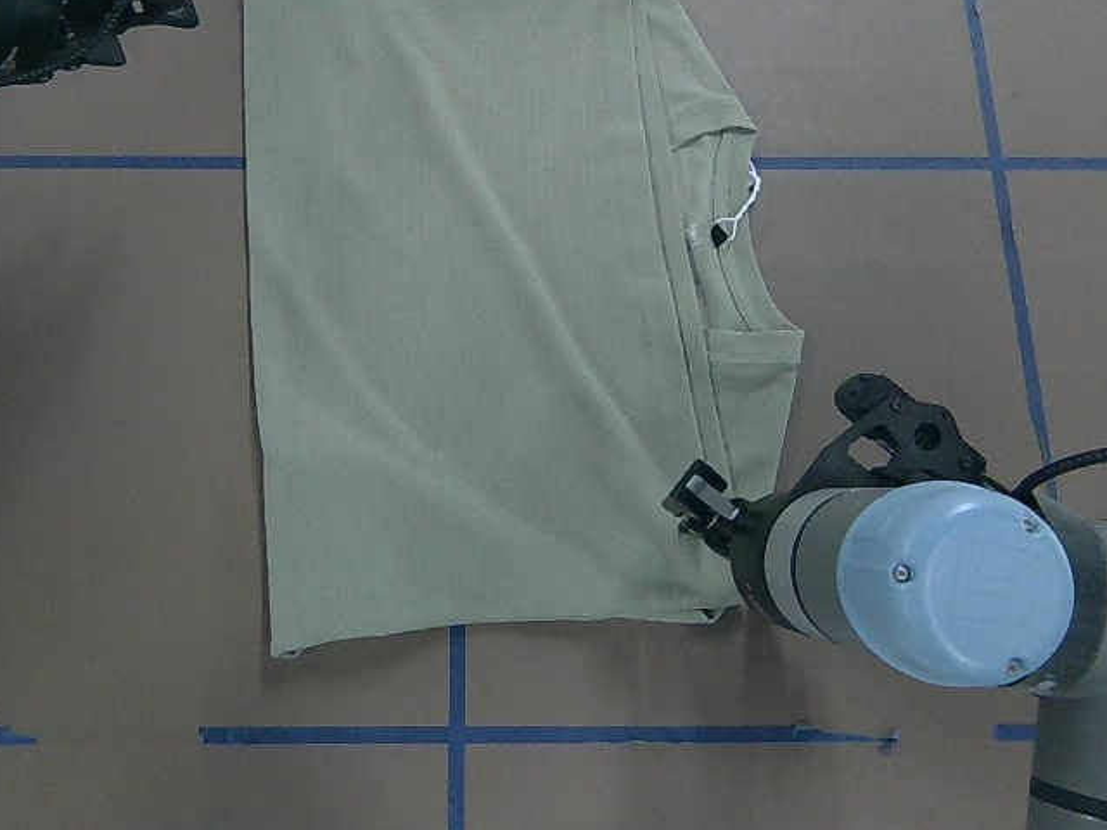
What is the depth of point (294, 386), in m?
0.821
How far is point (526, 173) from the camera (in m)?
0.890
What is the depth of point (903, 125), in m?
0.916
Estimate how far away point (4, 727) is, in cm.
75.7
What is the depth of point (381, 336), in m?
0.838
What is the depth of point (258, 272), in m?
0.864
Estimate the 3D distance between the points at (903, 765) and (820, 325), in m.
0.291
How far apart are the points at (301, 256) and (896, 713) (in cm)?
49.6
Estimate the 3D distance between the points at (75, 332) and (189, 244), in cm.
10.1
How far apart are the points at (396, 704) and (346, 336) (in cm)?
24.5
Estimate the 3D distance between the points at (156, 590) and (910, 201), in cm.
59.8
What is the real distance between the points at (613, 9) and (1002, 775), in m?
0.596
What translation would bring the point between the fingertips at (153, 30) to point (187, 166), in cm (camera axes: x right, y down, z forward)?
-1.0, 7.2, 12.6
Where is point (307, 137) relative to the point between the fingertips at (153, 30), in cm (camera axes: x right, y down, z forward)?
7.9, 5.1, 12.2
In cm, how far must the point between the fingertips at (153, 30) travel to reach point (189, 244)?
16.7
